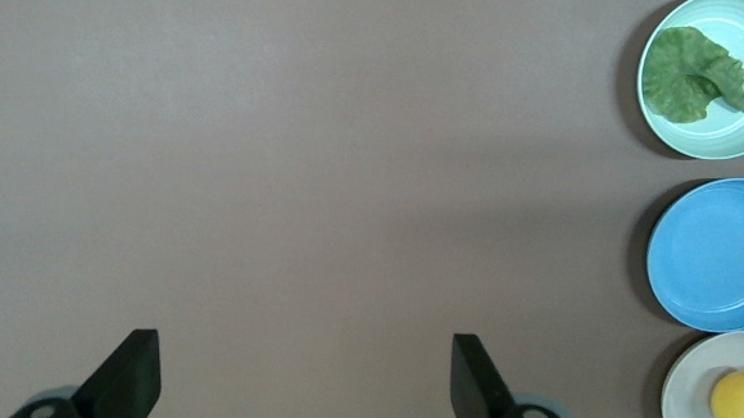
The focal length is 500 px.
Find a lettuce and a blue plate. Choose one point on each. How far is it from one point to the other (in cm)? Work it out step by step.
Lettuce: at (690, 71), depth ~ 59.2 cm
Blue plate: at (697, 241), depth ~ 62.3 cm
Difference in the image plane ~ 21.2 cm
Depth difference = 62.3 - 59.2 = 3.1 cm
Total distance = sqrt(difference in the image plane**2 + depth difference**2) = sqrt(21.2**2 + 3.1**2) = 21.4 cm
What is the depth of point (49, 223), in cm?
64.0
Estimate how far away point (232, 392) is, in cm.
66.7
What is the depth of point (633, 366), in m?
0.655
